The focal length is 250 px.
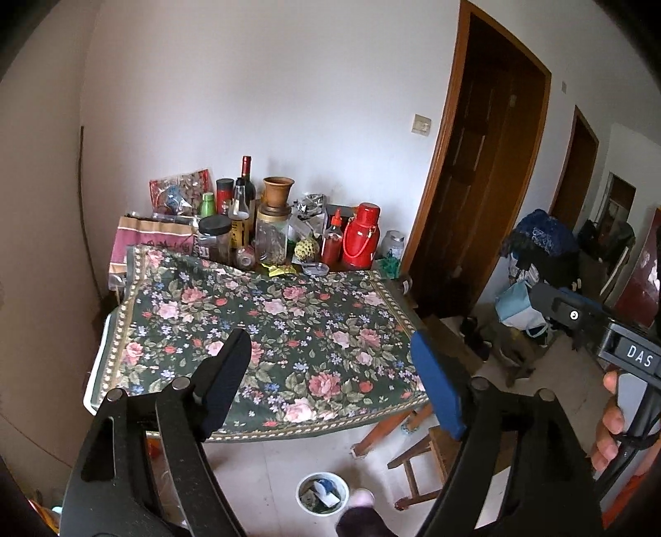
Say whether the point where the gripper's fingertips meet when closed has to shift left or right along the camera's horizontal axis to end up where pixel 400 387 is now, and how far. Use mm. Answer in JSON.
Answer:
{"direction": "right", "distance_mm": 136}

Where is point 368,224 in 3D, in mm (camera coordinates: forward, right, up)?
(716, 107, 119)

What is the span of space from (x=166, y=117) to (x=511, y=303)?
194.0 centimetres

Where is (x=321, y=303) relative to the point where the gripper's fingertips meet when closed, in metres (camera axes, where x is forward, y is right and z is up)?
(0.495, -0.022, -0.056)

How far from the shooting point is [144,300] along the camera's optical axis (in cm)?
46.9

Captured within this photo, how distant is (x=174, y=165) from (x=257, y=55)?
0.496m

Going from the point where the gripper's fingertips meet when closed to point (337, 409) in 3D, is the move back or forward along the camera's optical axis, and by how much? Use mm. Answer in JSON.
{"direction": "forward", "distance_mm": 262}

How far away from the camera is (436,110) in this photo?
0.886 metres

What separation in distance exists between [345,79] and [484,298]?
5.873 ft

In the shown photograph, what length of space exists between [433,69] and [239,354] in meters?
1.198

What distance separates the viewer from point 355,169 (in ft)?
3.201

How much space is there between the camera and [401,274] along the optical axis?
1.134 meters

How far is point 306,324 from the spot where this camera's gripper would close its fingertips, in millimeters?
439

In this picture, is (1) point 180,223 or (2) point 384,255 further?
(2) point 384,255

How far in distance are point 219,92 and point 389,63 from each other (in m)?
0.647

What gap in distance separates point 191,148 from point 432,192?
41.39 inches

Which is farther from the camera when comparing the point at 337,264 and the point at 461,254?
the point at 461,254

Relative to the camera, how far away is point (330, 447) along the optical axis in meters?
0.911

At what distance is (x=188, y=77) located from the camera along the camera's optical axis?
1.945 feet

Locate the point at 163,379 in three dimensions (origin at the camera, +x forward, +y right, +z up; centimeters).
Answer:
(35.9, -30.8, -20.8)

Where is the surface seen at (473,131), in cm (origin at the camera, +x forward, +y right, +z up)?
(148.8, 106.9, 100.9)

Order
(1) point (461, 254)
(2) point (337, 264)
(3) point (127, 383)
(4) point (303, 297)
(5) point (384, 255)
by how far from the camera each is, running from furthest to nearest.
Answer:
(1) point (461, 254), (5) point (384, 255), (2) point (337, 264), (4) point (303, 297), (3) point (127, 383)

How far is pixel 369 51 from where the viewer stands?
69.6cm

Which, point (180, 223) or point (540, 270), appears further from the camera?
point (540, 270)

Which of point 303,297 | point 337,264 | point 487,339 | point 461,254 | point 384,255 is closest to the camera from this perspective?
point 303,297

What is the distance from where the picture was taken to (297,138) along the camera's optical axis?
84.6 centimetres

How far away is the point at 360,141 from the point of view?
35.93 inches
